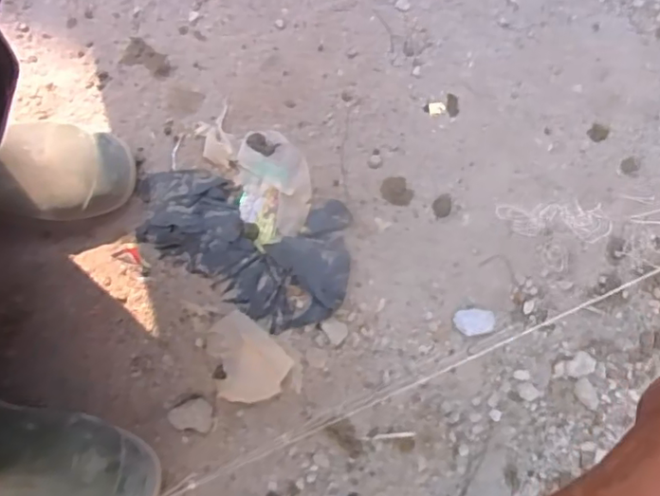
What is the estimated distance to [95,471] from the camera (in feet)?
1.751

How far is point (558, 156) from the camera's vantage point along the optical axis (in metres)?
0.654

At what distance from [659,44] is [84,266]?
2.271 ft

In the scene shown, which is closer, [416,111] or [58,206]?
[58,206]

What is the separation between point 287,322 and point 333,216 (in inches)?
4.89

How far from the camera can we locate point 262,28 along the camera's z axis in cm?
65.7

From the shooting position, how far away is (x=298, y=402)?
2.011 ft

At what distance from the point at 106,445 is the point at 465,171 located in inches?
17.92

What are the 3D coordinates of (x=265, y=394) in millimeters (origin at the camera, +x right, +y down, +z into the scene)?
(-63, 143, 581)

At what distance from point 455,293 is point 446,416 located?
127 mm

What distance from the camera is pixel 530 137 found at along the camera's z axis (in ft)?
2.142

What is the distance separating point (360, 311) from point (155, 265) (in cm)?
22.2

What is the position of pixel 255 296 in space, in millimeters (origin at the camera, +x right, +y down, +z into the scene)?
(-77, 50, 604)

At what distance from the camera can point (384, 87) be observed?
2.137 feet

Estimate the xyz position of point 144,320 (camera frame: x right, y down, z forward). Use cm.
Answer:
(-19.1, 7.4, 59.9)

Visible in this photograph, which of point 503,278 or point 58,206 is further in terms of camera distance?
point 503,278

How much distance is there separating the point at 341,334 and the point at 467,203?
0.198 metres

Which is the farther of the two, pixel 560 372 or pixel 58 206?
pixel 560 372

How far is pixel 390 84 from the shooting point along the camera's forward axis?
652 mm

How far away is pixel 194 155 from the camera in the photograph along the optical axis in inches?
24.65

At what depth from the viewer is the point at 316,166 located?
64.0cm
